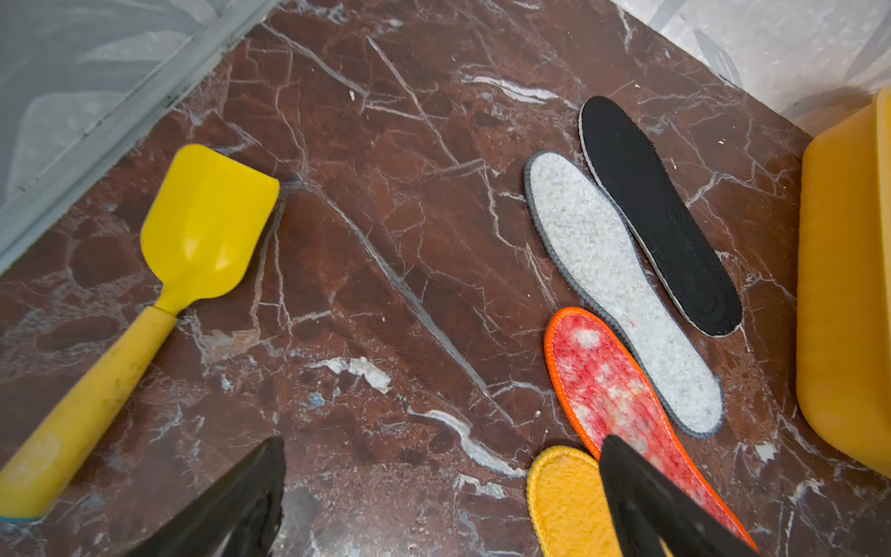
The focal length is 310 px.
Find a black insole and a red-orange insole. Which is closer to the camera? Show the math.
Black insole: pixel (620, 152), depth ≈ 30.3 cm
Red-orange insole: pixel (604, 389), depth ≈ 24.2 cm
Depths: 24.2 < 30.3
Answer: red-orange insole
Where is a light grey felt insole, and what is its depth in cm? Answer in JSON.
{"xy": [580, 223], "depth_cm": 27.3}
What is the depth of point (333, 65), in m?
0.269
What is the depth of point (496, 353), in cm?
23.8
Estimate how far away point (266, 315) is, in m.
0.211
